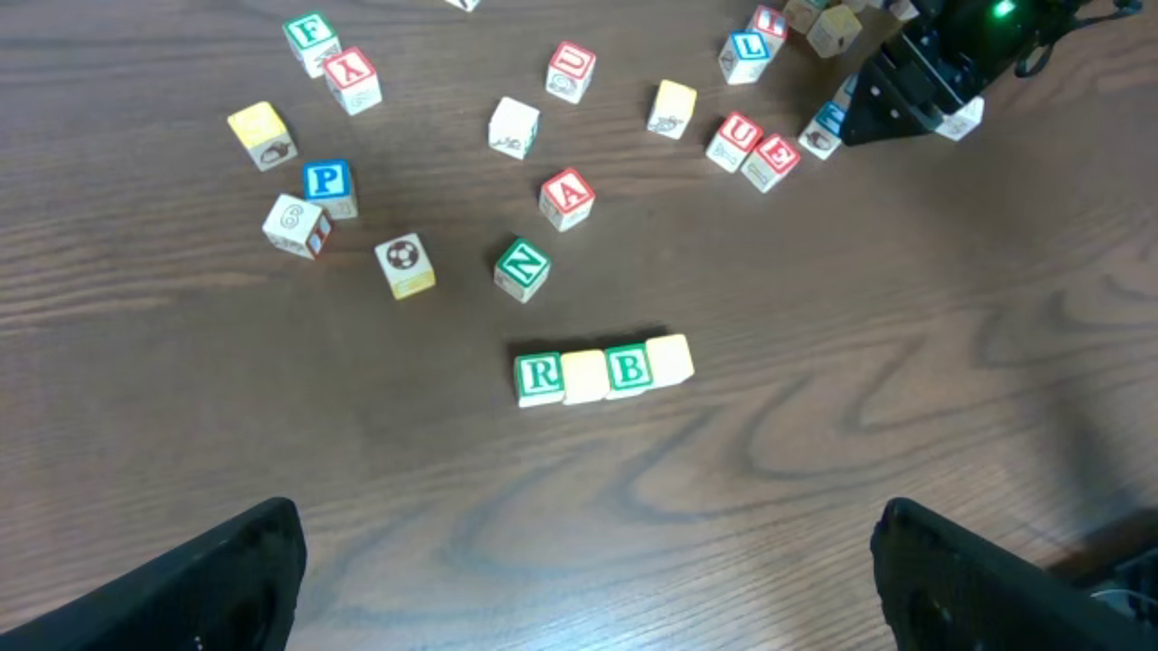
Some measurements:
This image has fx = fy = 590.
Prompt: Give me the depth of the pale yellow-faced cube at column 585, row 364.
Response: ~39.8 centimeters

Prompt: For my lab report, what is the width of the pale yellow-faced cube at column 585, row 364?
Response: ~3.0 centimeters

